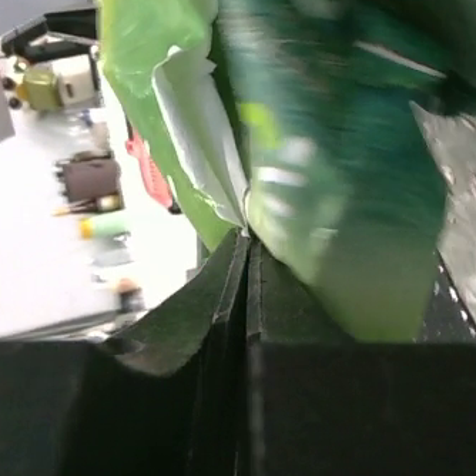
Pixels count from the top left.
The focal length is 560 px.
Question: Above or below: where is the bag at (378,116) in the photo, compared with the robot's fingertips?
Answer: Above

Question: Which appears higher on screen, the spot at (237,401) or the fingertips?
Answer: The fingertips

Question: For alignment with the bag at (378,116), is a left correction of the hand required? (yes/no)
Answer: No

